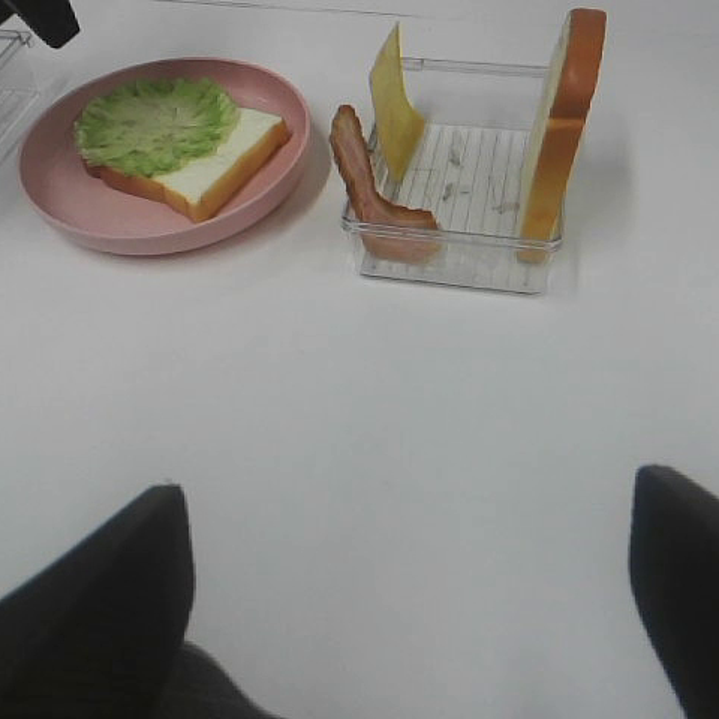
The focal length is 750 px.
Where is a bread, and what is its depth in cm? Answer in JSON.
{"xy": [565, 101], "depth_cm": 40.5}
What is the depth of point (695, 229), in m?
0.502
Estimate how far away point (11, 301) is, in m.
0.477
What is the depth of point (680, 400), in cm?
41.5
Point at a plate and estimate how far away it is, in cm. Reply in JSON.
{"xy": [102, 217], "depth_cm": 51.8}
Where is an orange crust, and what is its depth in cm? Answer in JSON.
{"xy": [138, 186], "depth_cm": 52.3}
